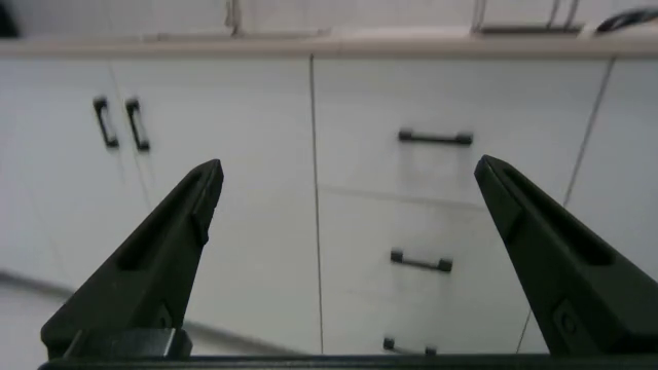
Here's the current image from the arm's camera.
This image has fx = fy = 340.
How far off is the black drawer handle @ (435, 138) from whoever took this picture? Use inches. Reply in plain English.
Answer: Maybe 18.9 inches.
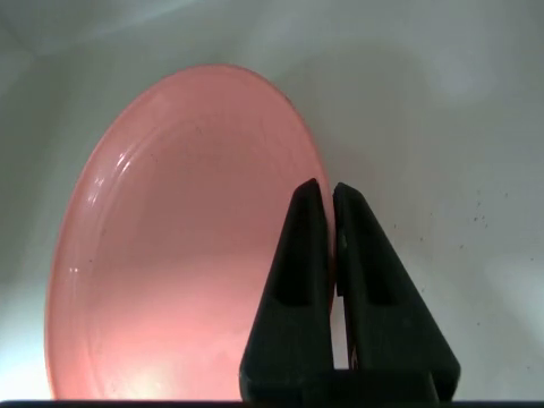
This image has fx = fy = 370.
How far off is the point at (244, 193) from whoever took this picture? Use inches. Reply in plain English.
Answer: Maybe 6.0 inches.
